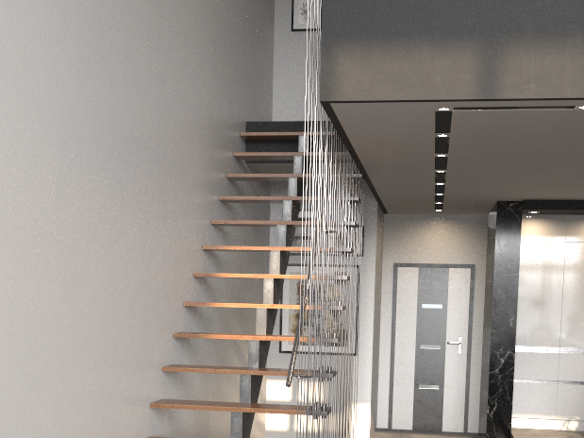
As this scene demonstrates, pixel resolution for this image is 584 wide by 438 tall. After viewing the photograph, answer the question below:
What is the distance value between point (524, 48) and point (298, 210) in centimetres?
321

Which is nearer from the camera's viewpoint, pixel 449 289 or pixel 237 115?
pixel 237 115

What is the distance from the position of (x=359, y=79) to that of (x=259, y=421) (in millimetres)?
5159

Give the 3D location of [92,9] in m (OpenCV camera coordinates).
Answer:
(-1.04, -1.07, 4.62)

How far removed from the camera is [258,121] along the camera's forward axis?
28.5ft

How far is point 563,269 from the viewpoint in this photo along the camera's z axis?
29.0 feet

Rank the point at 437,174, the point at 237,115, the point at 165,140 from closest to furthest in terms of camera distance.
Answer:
the point at 165,140 < the point at 437,174 < the point at 237,115

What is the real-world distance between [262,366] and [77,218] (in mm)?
2047

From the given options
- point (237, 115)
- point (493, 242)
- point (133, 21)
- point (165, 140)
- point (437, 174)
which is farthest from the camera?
point (493, 242)

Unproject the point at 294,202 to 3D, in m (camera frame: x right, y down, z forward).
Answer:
(0.02, -0.13, 7.15)

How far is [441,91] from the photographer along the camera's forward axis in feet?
14.7

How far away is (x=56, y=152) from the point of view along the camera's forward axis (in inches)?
162

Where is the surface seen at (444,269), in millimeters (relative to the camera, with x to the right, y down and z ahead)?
(1854, 609, 10079)

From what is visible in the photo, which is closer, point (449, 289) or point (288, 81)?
point (288, 81)

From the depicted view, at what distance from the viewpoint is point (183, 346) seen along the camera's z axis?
608 centimetres

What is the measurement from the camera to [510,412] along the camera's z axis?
27.7 feet

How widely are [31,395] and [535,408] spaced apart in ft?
21.0

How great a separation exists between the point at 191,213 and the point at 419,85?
2409 millimetres

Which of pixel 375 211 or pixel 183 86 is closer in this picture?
pixel 183 86

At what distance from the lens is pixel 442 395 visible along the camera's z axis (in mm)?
9925

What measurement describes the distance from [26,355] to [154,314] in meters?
1.75

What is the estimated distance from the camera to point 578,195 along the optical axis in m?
8.14

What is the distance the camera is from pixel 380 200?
29.4ft
